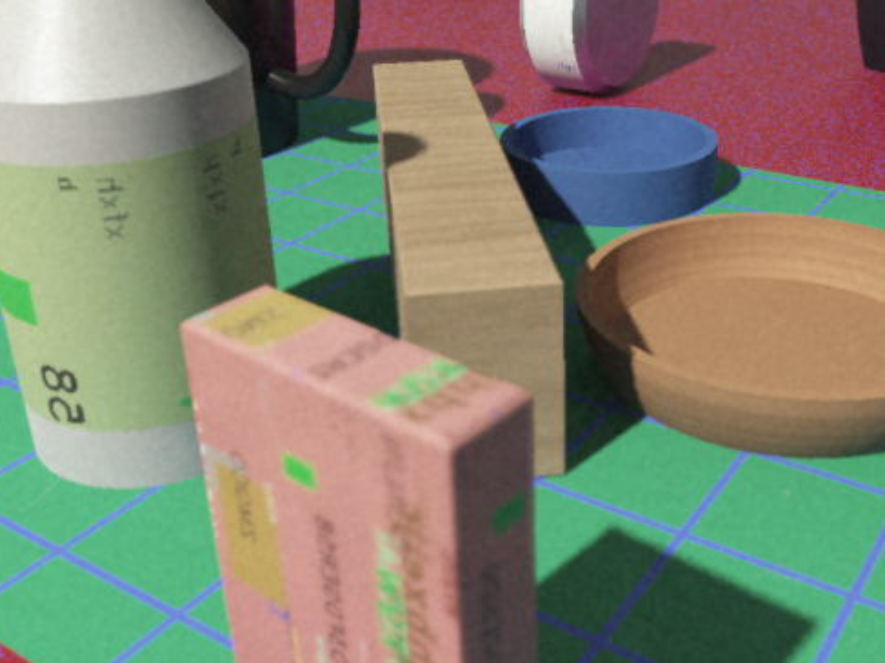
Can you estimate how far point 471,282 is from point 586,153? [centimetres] 21.9 centimetres
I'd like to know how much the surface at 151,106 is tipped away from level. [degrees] 90°
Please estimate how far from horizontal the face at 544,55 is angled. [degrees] 63°
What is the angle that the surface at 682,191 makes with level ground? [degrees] 88°
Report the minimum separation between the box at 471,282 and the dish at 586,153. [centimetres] 1.2 centimetres
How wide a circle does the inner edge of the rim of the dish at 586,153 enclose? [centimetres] 7.2 centimetres
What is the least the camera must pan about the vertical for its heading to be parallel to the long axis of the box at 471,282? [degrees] 4°
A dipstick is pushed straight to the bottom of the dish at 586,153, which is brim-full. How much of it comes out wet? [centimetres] 1.6 centimetres
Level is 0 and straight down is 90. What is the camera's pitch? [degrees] 28°
